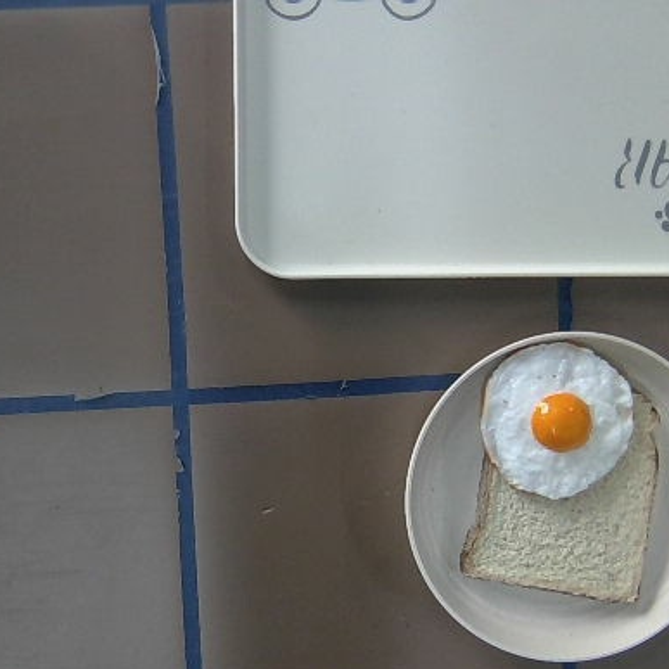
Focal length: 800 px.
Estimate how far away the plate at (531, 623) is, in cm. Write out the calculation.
Physical size: about 19.9 cm
Edge pixels: (515, 654), (617, 338)
Size in the image = sqrt((617 - 515)^2 + (654 - 338)^2) = 332 px
Distance from the camera = focal length * physical size / size in the image = 800 * 19.9 / 332 = 48.0 cm
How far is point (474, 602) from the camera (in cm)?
49.6
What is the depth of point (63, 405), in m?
0.49
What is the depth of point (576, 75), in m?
0.48
